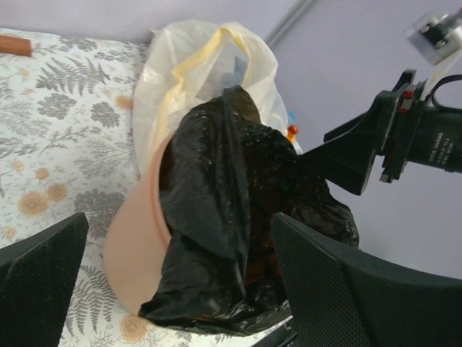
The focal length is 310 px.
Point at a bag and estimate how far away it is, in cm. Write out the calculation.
Location: (207, 57)
Edges: (133, 104), (276, 66)
Size in the image = sqrt((276 - 133)^2 + (104 - 66)^2) = 148 px
Actual size ≈ 29.4 cm
Distance from the camera = focal length * actual size / size in the image = 310 * 29.4 / 148 = 61.6 cm
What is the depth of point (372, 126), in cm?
28.5
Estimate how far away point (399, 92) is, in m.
0.268
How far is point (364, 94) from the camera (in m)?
0.806
